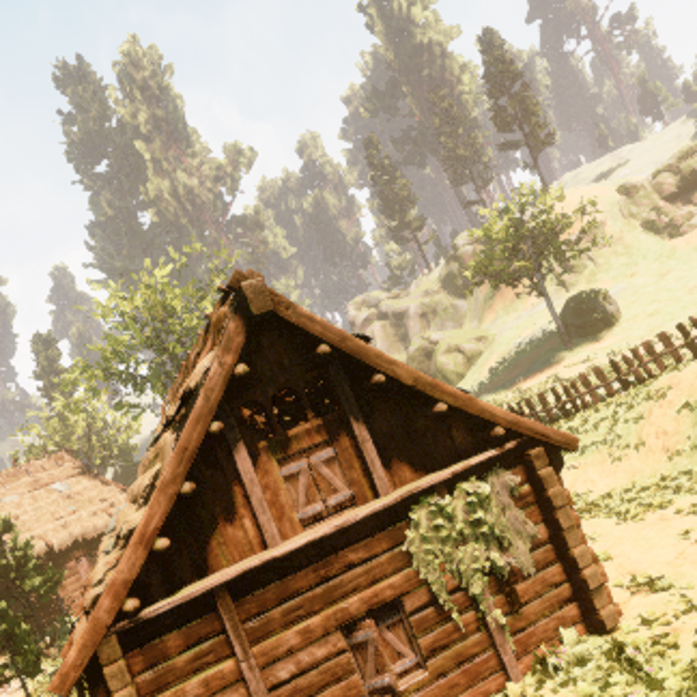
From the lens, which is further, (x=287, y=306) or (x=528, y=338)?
(x=528, y=338)

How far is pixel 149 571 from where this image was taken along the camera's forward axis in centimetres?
1034

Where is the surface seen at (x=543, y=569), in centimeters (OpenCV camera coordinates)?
(341, 390, 1211)

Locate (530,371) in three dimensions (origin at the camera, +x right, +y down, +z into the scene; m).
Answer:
(11.17, 1.47, 42.85)

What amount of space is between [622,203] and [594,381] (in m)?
30.8

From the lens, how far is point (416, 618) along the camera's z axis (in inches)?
441

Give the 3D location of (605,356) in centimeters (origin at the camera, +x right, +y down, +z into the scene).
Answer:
(1376, 47, 3742)

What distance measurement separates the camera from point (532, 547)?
12120mm

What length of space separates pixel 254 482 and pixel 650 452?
46.9ft

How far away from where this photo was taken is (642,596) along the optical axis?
12883 millimetres

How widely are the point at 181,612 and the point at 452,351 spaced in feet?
153

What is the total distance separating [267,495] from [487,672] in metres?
4.70

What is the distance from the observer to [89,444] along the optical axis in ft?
196

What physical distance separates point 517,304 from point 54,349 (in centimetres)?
4728

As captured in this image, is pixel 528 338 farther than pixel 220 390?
Yes

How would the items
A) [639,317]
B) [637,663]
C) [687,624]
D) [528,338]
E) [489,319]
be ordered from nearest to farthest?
1. [637,663]
2. [687,624]
3. [639,317]
4. [528,338]
5. [489,319]

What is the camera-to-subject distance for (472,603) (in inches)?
455

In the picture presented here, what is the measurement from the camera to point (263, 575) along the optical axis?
1055cm

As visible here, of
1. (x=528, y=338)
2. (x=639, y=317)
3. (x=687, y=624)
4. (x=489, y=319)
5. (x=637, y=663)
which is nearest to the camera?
(x=637, y=663)

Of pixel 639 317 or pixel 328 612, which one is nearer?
pixel 328 612

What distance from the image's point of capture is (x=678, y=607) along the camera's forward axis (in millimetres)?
11924

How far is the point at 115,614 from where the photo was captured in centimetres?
957

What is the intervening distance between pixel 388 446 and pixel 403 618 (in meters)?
2.84
